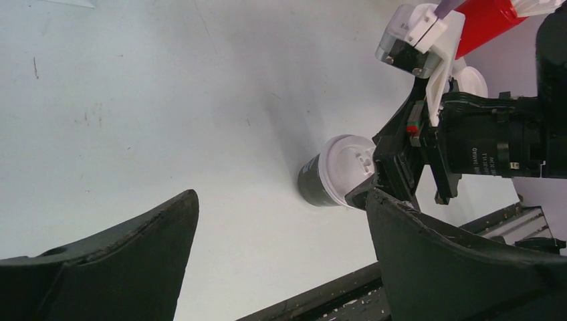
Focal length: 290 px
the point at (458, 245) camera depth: 75 millimetres
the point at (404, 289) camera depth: 102 millimetres
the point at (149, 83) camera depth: 354 millimetres
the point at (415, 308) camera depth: 94 millimetres
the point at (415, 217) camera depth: 102 millimetres
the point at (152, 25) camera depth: 376 millimetres
